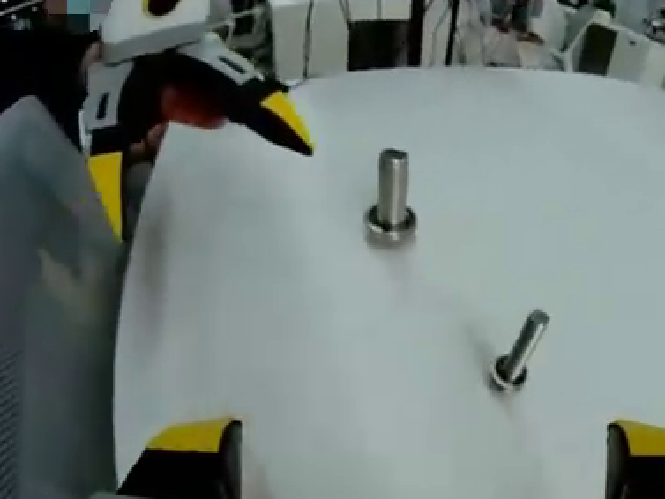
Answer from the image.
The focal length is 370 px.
(1) How far back from the lens is the thinner small bolt at (x=517, y=348)?
1) 152 millimetres
2) 228 millimetres
Solution: 1)
(2) From where this photo was taken, how far away is the large bolt at (x=392, y=200)?
1) 657 millimetres
2) 241 millimetres
3) 398 millimetres
4) 146 millimetres
Solution: 2)
(3) Depth reading at pixel (x=196, y=307)?
1) 237 millimetres
2) 428 millimetres
Solution: 1)
